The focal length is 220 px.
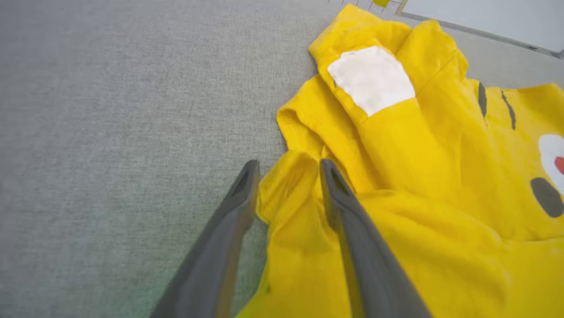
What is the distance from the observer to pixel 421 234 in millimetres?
110

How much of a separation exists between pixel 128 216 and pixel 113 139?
4.5 cm

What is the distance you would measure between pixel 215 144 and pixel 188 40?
9.7 centimetres

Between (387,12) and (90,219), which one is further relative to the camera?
(387,12)

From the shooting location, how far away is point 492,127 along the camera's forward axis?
0.168 meters

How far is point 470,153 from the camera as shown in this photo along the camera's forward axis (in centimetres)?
14.3

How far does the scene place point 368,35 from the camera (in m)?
0.173

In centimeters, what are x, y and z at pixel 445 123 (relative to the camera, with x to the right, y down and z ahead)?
(11.9, -2.1, 15.4)

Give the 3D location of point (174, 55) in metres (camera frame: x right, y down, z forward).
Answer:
(-0.078, -0.069, 0.153)

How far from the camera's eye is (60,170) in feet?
0.341

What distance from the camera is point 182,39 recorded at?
16.3 cm

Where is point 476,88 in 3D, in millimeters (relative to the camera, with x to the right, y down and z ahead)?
(182, -59, 193)

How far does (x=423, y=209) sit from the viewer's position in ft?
0.382

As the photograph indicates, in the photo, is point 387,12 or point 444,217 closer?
point 444,217

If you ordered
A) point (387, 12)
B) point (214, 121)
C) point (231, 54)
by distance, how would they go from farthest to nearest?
point (387, 12) > point (231, 54) > point (214, 121)

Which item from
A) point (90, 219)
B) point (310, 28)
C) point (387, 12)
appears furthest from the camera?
point (387, 12)

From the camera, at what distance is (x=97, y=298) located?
8.4 centimetres

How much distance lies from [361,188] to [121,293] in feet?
0.428

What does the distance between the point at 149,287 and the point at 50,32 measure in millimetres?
198

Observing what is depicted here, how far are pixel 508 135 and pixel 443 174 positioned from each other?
0.302ft

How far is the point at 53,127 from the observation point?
0.113 metres

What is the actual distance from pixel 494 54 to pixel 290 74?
0.292m

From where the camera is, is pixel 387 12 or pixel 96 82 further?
pixel 387 12
